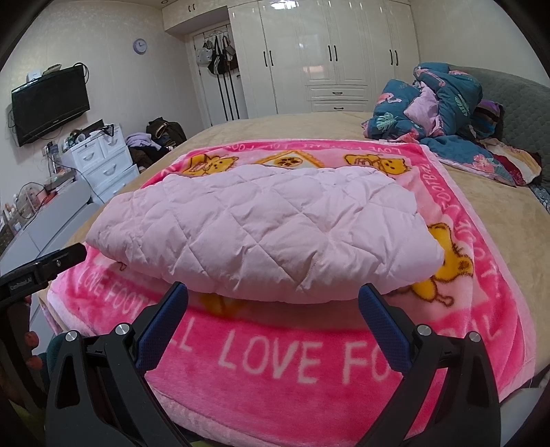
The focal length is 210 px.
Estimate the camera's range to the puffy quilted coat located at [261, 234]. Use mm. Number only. 249
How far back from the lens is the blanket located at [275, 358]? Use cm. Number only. 20.8
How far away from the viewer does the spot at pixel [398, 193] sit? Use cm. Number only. 24.6
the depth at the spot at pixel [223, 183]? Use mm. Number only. 365
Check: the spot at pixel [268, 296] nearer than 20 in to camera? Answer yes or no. yes
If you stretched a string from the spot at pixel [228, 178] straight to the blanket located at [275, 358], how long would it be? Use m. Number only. 0.309
